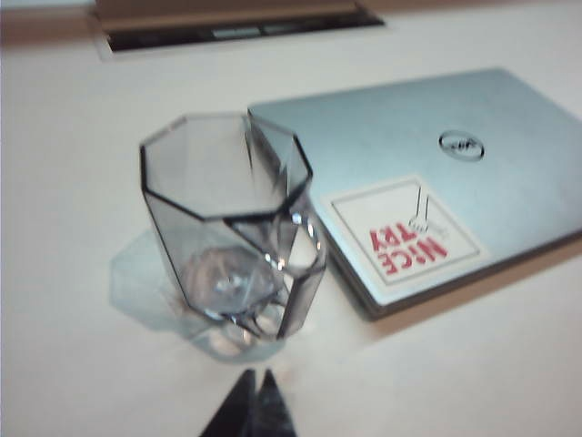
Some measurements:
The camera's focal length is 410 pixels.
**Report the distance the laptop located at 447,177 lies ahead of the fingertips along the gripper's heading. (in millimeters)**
246

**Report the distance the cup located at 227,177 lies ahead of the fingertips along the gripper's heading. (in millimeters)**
151

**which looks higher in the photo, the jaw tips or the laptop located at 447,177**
the laptop located at 447,177

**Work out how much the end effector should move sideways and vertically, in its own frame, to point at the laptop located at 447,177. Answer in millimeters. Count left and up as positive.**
[-128, -53]

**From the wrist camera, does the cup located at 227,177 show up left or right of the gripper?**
left

